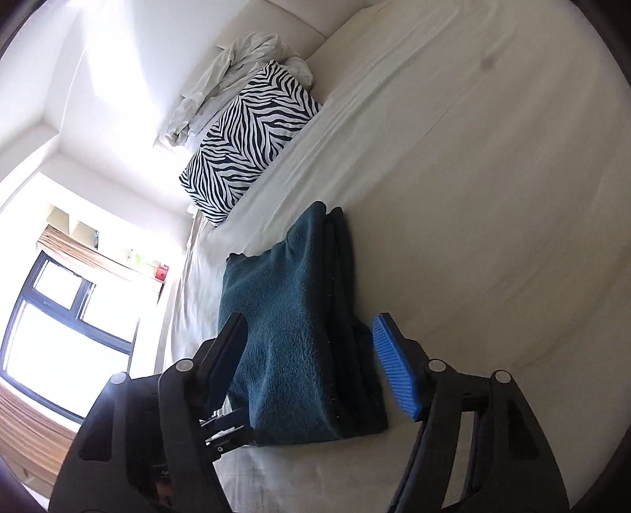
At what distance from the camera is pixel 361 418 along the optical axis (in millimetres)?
150

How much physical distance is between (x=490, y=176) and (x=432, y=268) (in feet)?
0.317

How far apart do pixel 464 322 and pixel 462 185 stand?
0.386ft

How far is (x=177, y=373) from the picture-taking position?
2.55 inches

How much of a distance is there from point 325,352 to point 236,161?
2.504ft

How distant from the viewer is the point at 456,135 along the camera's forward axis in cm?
19.4

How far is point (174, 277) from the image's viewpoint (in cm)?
189.6

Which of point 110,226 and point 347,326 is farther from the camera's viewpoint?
point 110,226

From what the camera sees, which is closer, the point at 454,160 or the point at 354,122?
the point at 454,160

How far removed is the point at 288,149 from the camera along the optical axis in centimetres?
62.4

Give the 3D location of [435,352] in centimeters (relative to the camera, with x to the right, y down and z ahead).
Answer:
(8.9, 6.7, 14.2)

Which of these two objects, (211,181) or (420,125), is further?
(211,181)

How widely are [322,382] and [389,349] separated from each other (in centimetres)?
9.8

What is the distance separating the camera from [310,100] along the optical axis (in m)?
0.635

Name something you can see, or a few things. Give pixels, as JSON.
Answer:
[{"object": "window", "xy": [59, 324]}]

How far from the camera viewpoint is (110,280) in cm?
207.4

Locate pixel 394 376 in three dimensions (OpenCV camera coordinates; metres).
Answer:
(0.033, 0.046, 0.080)

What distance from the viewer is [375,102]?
347mm
